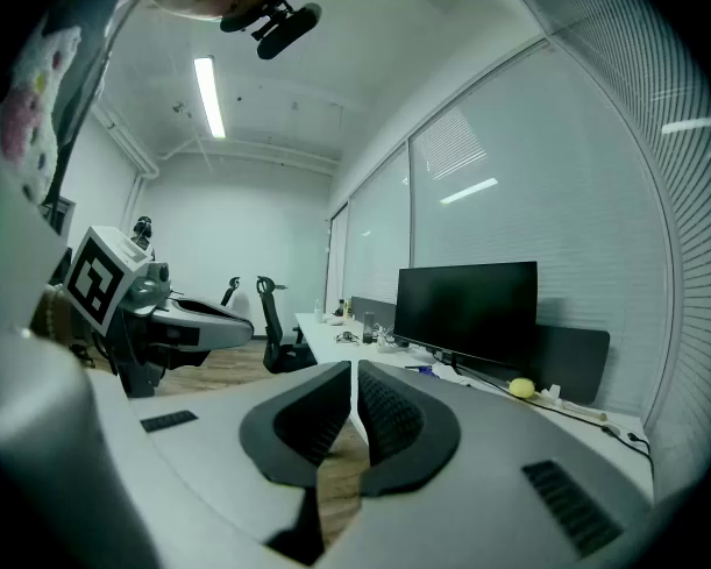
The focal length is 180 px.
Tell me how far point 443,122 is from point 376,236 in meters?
1.142

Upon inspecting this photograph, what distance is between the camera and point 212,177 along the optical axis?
2385 millimetres

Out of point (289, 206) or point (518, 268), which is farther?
point (289, 206)

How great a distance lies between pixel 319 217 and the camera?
328.6 centimetres

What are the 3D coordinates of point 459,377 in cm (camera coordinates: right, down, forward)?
(37.8, 34.6, 55.4)

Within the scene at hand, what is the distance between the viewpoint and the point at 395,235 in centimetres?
142.5

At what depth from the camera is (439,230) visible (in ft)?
3.265

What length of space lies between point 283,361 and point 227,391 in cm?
159.0

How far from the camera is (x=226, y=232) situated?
8.442 ft

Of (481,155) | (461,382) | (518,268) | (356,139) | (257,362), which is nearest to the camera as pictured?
(518,268)

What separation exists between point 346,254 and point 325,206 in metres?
1.519

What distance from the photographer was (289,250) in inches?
120.33

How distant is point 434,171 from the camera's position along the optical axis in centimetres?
101.3

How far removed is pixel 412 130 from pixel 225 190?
318.9 cm

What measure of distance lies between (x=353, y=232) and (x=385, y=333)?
149.5cm

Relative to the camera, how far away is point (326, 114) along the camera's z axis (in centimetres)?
208.6

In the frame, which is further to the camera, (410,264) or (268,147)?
(268,147)

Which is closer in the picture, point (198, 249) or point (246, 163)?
point (198, 249)

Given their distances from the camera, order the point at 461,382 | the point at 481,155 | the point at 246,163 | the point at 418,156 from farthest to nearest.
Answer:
the point at 246,163
the point at 418,156
the point at 481,155
the point at 461,382

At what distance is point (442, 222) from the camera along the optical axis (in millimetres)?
966

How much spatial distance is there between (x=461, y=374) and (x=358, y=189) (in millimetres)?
2353

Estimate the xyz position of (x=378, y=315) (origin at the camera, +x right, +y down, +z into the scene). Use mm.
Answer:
(192, 261, 1441)

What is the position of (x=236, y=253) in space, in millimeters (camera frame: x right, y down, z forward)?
(-2040, -522, 2664)
